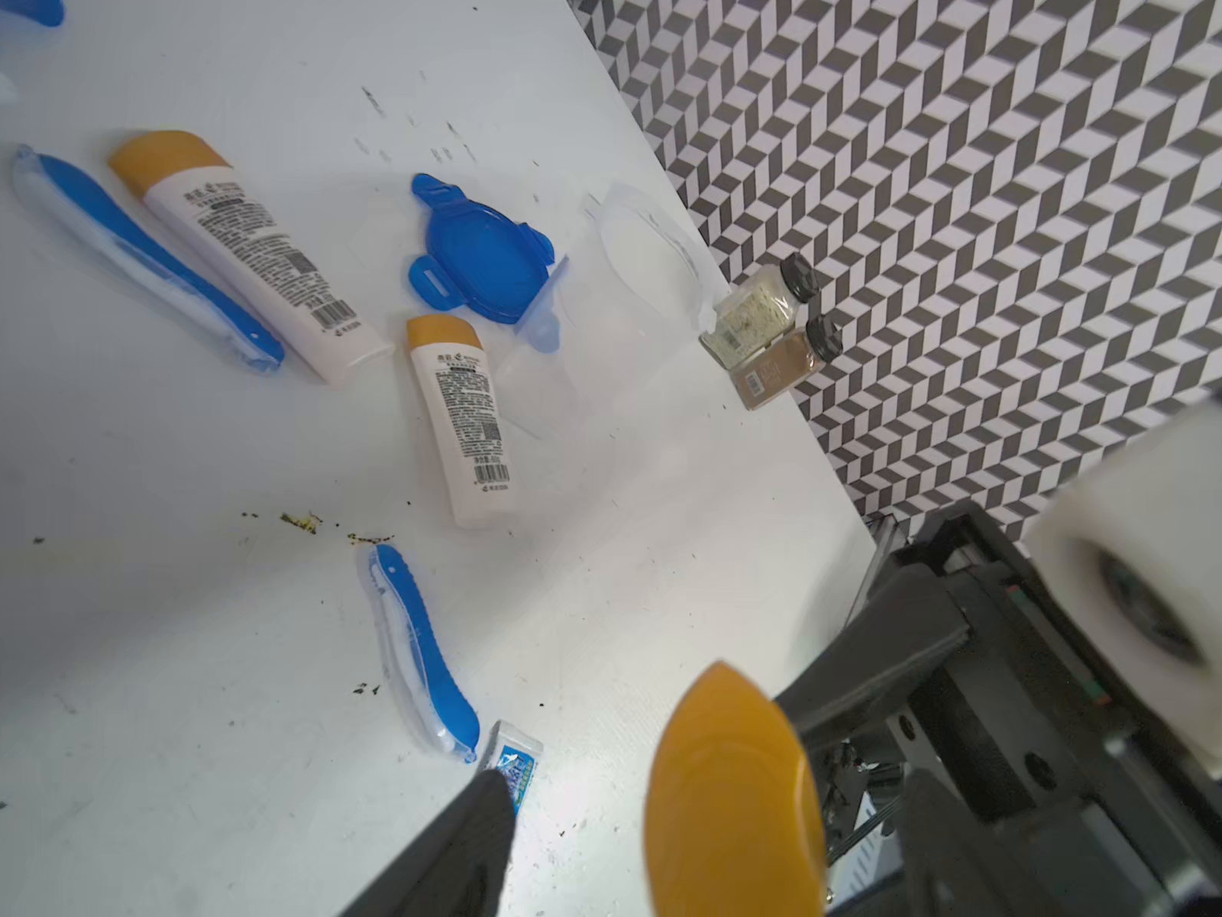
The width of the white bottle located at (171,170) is 35 mm.
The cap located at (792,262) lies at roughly 474 mm from the camera.
